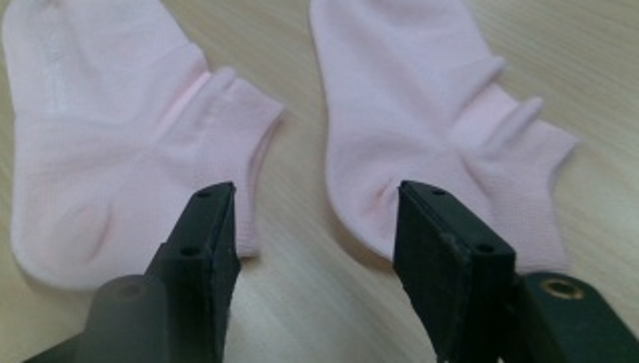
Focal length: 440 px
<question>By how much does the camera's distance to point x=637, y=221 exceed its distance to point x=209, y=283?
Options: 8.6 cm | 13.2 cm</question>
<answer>8.6 cm</answer>
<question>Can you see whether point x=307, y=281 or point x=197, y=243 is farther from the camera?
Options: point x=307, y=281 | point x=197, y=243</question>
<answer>point x=307, y=281</answer>
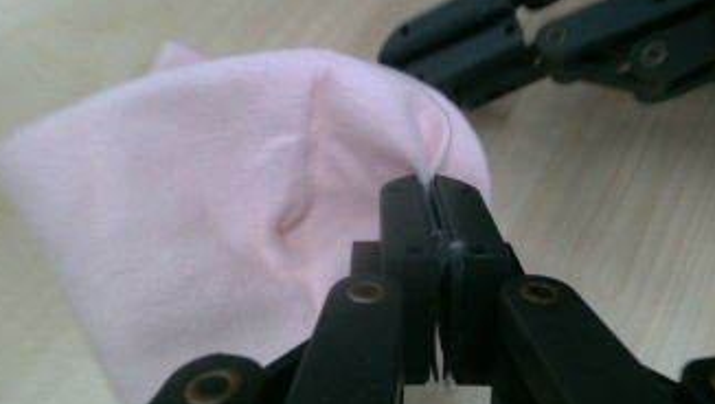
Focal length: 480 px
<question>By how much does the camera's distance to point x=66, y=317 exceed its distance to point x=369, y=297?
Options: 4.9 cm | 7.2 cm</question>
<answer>4.9 cm</answer>
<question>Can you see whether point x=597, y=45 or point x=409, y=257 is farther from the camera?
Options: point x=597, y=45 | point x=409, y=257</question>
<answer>point x=597, y=45</answer>
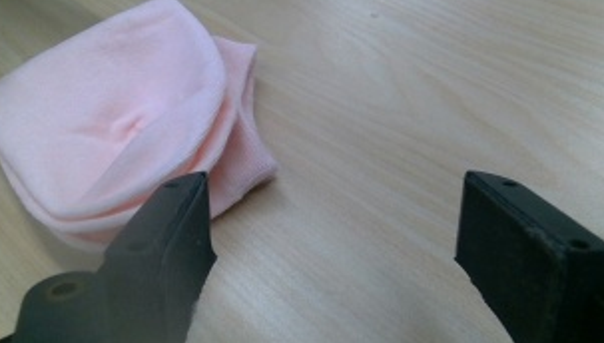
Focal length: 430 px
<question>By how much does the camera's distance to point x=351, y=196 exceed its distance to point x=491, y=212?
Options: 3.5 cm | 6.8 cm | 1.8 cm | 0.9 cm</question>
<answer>6.8 cm</answer>
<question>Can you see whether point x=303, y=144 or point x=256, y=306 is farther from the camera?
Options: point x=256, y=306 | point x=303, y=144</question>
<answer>point x=303, y=144</answer>
